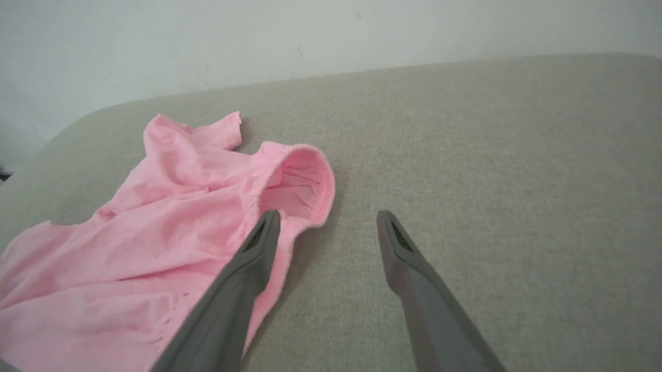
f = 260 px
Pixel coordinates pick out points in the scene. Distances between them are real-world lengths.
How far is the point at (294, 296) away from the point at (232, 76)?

Approx. 57.1 centimetres

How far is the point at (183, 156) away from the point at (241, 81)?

Approx. 42.2 centimetres

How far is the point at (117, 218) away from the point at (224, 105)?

Approx. 23.0 centimetres

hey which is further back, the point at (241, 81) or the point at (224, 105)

The point at (241, 81)

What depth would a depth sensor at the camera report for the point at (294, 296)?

Approx. 18.0 centimetres

